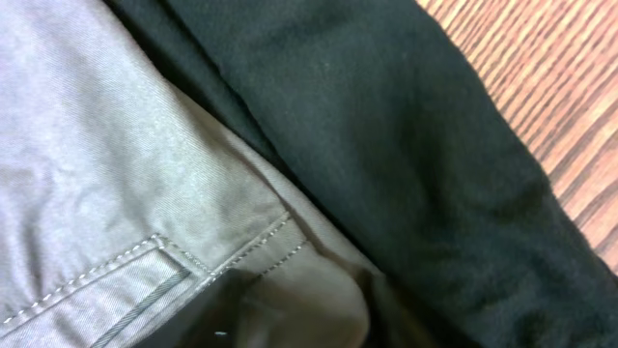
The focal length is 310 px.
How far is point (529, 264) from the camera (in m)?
0.091
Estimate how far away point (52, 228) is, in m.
0.094
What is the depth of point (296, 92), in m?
0.092
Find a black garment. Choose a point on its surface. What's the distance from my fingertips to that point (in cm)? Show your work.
Where the fingertips would meet: pixel (305, 287), depth ≈ 9.5 cm
Black garment: pixel (349, 73), depth ≈ 9.2 cm
Ahead = object depth − fingertip depth = 9.2 − 9.5 = -0.3 cm
Right of the fingertips ≈ 1.3 cm
Down from the fingertips ≈ -6.4 cm
Straight-line distance = √(ahead² + right² + down²) = √((-0.3)² + 1.3² + (-6.4)²) = 6.5 cm
